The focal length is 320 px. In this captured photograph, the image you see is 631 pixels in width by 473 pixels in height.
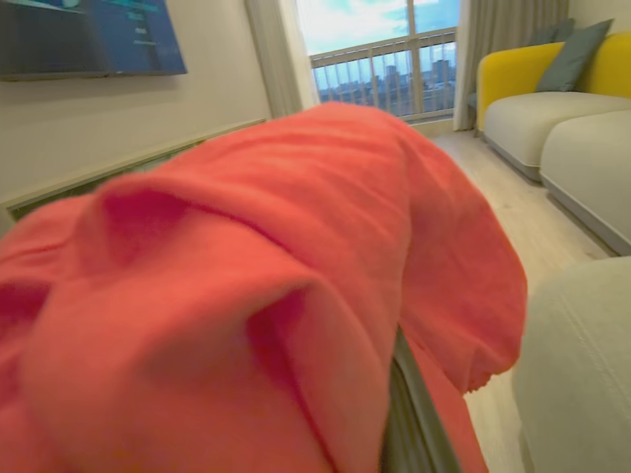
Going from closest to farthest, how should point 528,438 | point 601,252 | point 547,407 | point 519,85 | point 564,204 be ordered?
point 547,407
point 528,438
point 601,252
point 564,204
point 519,85

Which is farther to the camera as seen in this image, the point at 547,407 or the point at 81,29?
the point at 81,29

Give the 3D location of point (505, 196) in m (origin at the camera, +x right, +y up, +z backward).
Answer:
(0.984, 0.205, -1.592)

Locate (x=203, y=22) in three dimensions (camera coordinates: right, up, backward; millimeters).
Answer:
(-863, 1667, -2617)

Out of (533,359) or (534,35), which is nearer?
(533,359)

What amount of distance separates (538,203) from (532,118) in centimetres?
48.0

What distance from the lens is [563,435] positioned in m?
0.330

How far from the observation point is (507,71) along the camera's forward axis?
7.941 ft

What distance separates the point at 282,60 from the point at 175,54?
1603 mm

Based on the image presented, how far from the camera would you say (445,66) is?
3543 millimetres

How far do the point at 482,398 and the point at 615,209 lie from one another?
738mm

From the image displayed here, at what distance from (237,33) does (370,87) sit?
1.518 m

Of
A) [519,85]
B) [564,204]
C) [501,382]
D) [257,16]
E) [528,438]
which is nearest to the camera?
[528,438]

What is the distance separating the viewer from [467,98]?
3.349 m

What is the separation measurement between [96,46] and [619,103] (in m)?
2.469

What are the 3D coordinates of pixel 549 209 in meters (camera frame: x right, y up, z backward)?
(1.055, 0.119, -1.359)

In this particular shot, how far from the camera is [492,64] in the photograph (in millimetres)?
2452

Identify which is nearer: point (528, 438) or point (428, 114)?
point (528, 438)

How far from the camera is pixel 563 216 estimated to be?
1272mm

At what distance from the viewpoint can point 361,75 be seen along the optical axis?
3.728 meters

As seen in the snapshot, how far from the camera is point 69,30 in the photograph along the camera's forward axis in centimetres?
140.5

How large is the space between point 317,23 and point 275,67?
69.2 centimetres

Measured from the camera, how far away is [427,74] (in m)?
3.616
